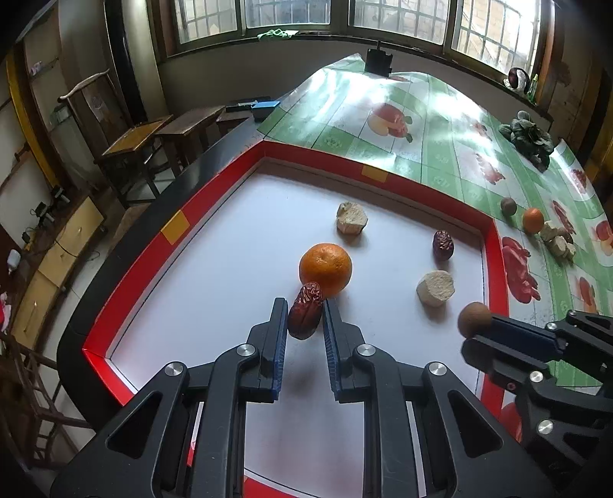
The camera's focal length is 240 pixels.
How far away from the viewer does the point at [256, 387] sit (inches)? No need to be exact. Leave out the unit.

3

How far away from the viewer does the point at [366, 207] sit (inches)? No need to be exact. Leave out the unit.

8

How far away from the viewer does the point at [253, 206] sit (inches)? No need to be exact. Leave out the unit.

8

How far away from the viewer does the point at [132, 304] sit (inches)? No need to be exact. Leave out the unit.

6

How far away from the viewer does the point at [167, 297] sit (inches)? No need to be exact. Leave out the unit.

6

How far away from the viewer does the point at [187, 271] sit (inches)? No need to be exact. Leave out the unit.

7

